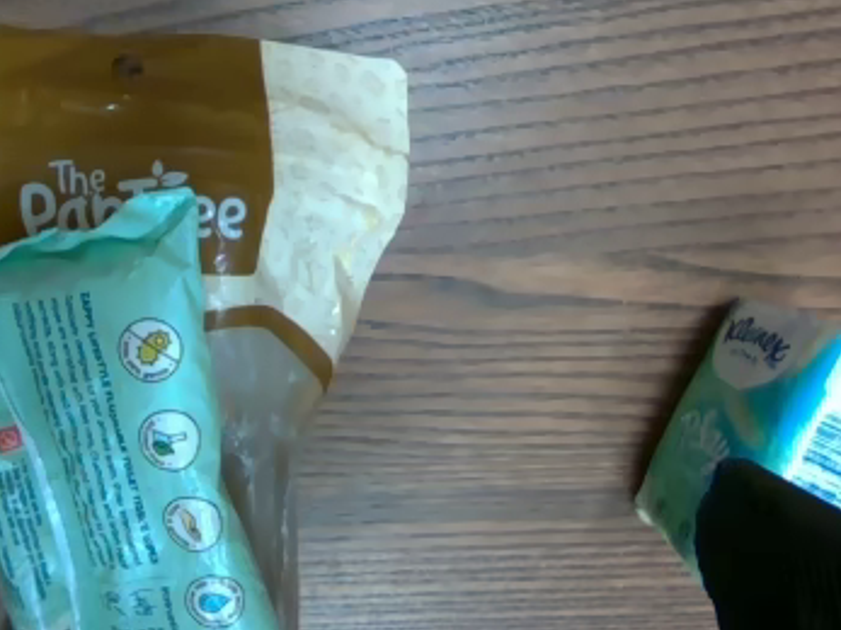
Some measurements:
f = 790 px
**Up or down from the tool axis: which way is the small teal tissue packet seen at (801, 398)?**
You'd move down.

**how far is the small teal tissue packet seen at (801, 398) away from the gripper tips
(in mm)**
That's about 158 mm.

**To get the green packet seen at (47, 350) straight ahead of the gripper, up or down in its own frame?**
Move the gripper down.

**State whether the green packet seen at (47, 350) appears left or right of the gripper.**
Left!

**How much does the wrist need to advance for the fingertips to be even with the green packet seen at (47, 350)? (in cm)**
It's 6.0 cm.

